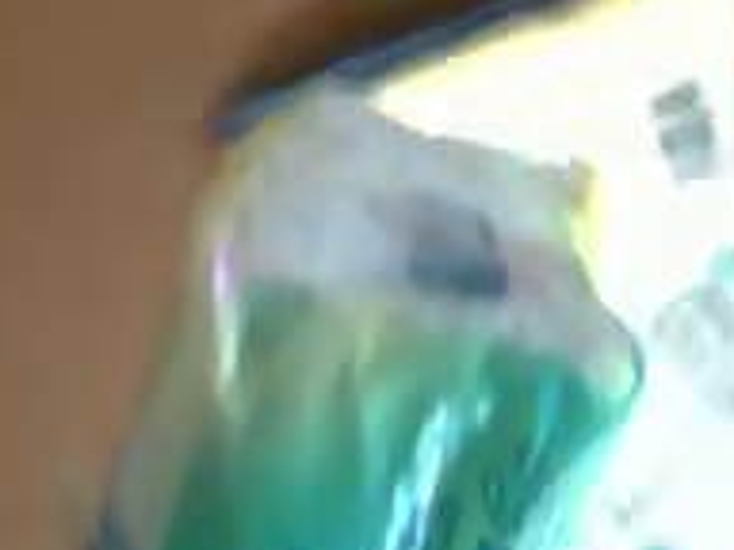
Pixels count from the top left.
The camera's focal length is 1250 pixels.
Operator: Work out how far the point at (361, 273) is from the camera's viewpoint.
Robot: 7.4 cm
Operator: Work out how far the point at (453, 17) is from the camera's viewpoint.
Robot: 34.9 cm
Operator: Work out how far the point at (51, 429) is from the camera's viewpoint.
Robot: 29.8 cm
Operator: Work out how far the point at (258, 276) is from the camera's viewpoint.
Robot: 7.3 cm
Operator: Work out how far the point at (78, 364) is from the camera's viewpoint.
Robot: 30.1 cm
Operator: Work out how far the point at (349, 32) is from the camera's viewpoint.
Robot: 33.5 cm
